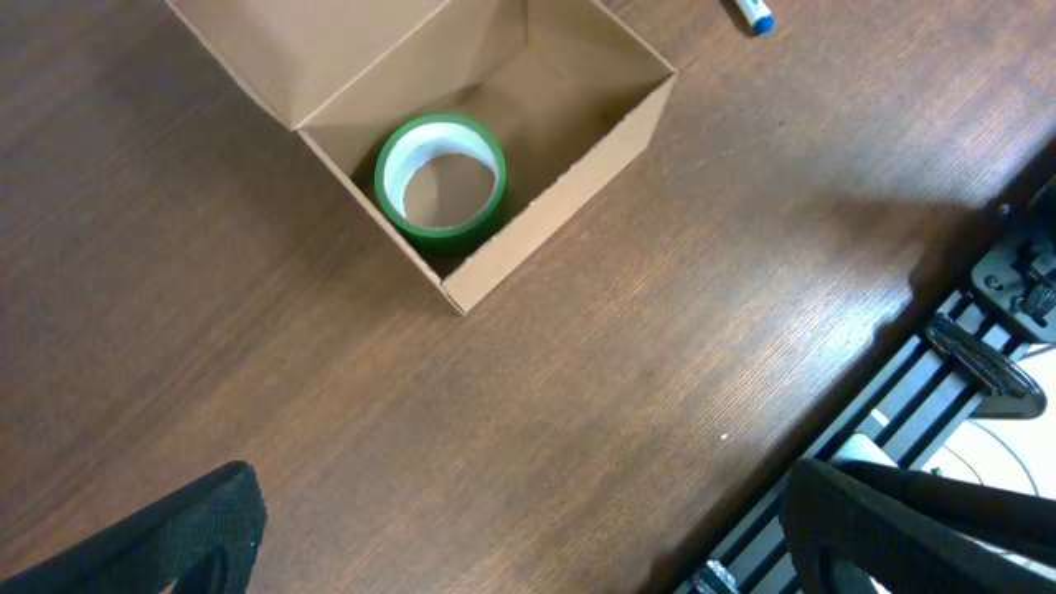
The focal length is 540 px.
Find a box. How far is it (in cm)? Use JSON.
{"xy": [350, 66], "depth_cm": 32.6}
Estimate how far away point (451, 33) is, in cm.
36.4
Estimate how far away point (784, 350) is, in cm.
38.4
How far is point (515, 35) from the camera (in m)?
0.423
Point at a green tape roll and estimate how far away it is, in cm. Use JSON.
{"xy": [438, 134], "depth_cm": 38.6}
